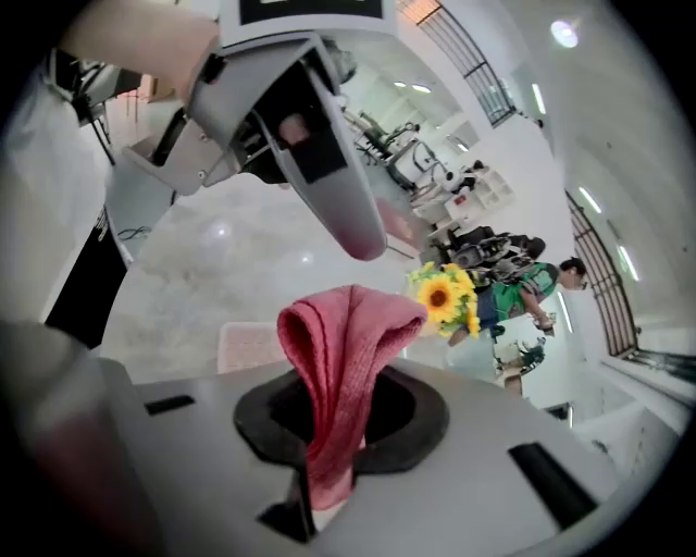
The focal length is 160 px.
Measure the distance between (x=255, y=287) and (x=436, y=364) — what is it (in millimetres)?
473

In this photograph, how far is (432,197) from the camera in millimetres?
3206

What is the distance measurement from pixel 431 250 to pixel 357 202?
3.221 meters

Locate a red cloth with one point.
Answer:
(344, 359)

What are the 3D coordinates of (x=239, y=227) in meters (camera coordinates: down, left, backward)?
(-0.070, 0.170, -0.226)

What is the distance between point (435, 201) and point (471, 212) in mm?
789

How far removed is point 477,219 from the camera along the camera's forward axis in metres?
2.667

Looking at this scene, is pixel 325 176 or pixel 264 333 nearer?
pixel 325 176

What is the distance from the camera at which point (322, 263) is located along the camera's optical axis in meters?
0.297

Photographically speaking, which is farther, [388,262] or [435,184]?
[435,184]

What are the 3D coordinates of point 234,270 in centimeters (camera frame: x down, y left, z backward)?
(-0.3, 15.6, -20.0)

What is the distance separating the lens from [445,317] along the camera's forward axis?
0.282 m

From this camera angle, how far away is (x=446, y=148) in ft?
10.860

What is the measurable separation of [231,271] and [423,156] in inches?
161.73

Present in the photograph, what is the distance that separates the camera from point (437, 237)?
3175mm

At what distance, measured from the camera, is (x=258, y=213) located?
0.839 feet

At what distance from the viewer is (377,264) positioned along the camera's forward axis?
40.0cm

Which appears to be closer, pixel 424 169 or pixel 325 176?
pixel 325 176
